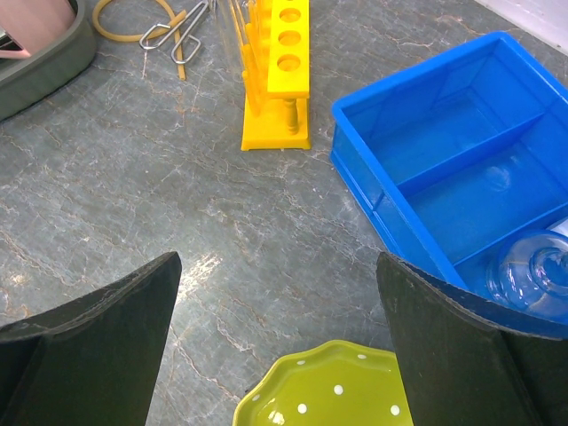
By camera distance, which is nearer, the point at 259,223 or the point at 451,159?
the point at 451,159

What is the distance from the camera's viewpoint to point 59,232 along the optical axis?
37.3cm

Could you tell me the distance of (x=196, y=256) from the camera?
356 millimetres

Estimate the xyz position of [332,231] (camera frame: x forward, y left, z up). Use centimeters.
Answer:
(36.0, -5.2, -1.8)

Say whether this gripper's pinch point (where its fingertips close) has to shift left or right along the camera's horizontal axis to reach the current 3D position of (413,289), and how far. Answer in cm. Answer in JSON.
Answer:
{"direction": "right", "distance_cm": 4.3}

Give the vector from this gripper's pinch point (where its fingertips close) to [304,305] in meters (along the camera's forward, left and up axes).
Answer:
(0.184, -0.023, -0.067)

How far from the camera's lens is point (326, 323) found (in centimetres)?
32.6

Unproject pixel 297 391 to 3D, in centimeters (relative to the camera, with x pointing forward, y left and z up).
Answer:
(29.7, -1.3, -15.3)

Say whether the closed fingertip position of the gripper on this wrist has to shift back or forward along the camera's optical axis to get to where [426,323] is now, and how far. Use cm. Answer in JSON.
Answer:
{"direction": "back", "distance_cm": 4.9}

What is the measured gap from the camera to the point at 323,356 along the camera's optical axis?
30.1 cm

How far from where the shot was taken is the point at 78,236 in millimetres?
370

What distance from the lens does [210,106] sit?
42.4cm

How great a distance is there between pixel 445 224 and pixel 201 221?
0.252 m

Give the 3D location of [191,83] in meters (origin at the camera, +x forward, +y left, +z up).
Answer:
(0.439, 0.116, 0.165)

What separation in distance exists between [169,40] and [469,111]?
395mm

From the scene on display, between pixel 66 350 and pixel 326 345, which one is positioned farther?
pixel 326 345

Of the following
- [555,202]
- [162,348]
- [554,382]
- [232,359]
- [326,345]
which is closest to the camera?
[554,382]

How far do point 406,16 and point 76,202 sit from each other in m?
0.480

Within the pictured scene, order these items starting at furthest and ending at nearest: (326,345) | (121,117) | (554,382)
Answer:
(121,117) → (326,345) → (554,382)

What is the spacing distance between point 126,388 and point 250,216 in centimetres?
27.6

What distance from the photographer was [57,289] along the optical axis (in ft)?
1.146

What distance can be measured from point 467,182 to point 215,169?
275mm

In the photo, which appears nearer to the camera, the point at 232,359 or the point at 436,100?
the point at 232,359

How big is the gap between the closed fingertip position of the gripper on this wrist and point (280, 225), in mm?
215

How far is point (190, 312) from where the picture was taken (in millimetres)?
336

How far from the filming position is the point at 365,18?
46.7 cm

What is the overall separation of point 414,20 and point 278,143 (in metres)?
0.267
